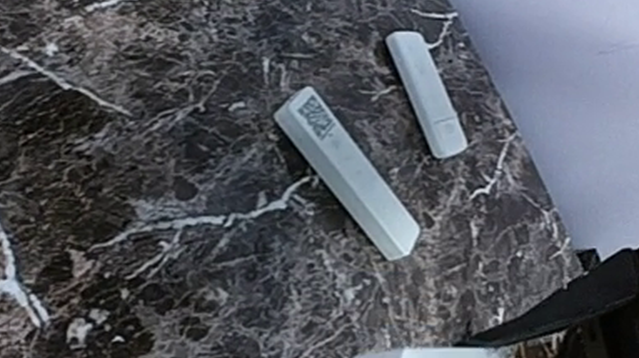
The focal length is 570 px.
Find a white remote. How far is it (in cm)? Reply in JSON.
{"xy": [314, 129], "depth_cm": 41.2}
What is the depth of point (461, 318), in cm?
49.3
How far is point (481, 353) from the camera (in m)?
0.20
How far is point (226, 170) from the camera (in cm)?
36.8
